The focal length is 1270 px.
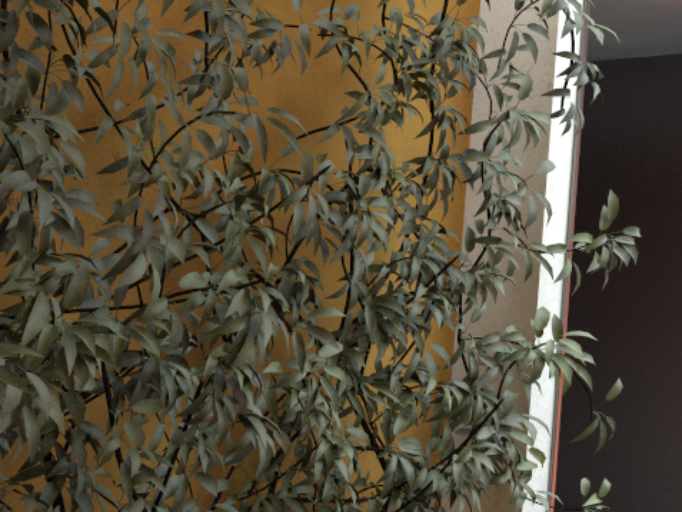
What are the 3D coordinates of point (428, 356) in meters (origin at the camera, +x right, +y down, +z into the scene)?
(0.20, 0.23, 2.87)

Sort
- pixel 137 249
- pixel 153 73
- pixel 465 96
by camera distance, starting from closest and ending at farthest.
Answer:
pixel 137 249, pixel 153 73, pixel 465 96

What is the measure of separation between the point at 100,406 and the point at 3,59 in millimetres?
739

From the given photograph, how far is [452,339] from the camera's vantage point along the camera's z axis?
3.36m

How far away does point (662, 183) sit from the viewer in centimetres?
651

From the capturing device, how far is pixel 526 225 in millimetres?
2994

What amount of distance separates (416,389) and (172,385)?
1190 mm

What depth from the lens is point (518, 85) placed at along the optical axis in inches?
118

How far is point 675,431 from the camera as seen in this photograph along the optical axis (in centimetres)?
632

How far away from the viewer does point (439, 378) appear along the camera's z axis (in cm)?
332

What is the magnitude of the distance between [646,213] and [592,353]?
2.60 feet

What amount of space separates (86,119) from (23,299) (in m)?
0.42

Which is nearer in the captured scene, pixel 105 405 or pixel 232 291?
pixel 232 291

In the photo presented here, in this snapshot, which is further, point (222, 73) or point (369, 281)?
point (369, 281)

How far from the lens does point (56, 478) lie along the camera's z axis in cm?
213

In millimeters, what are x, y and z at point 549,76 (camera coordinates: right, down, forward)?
(537, -461, 3250)

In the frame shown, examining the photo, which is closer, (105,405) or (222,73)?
(222,73)

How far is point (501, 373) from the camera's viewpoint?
2.96 metres

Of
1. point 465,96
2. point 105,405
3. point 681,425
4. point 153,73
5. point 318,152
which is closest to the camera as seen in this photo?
point 153,73

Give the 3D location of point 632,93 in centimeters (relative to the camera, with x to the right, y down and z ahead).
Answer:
(154, -86, 667)

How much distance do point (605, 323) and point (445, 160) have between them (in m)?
3.84

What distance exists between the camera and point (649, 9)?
5.74 metres

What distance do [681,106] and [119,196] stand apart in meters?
4.58
